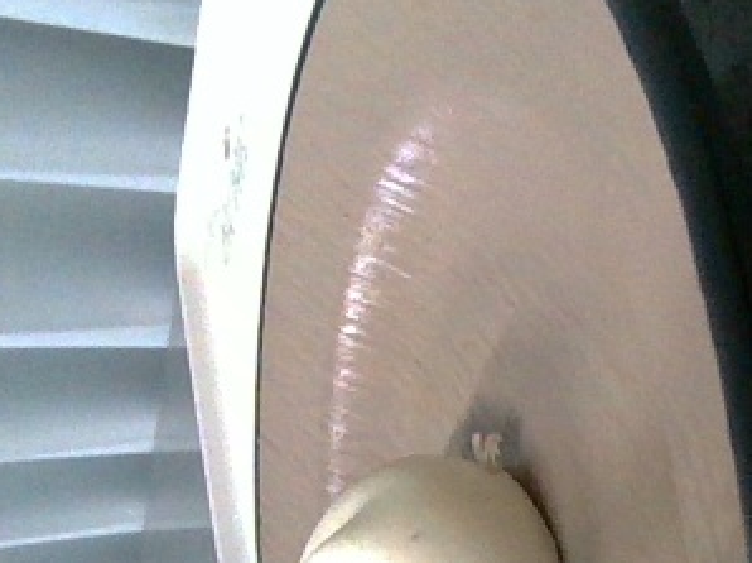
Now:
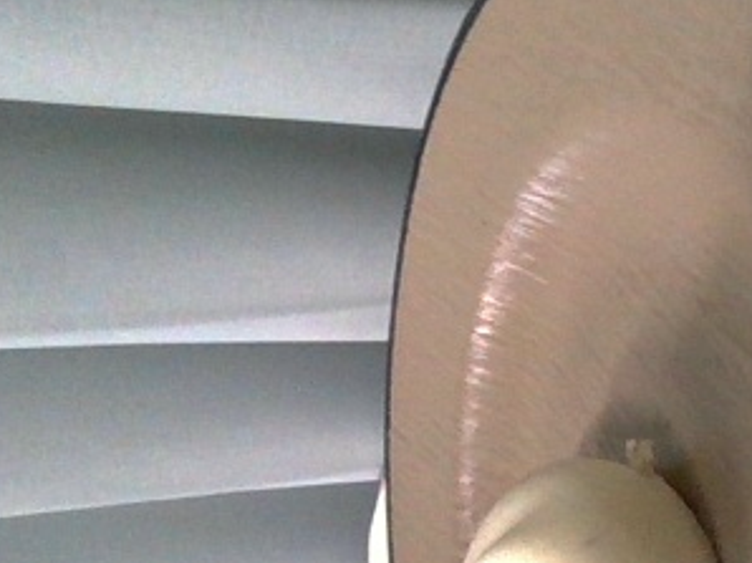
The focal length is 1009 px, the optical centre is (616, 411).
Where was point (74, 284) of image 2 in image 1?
out of view
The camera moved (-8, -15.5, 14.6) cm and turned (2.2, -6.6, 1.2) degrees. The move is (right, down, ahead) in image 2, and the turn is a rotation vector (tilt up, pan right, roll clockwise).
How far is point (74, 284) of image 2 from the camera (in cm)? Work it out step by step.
Match in image 1: out of view, so can't triangulate
Depth by eye ~ 37.2 cm
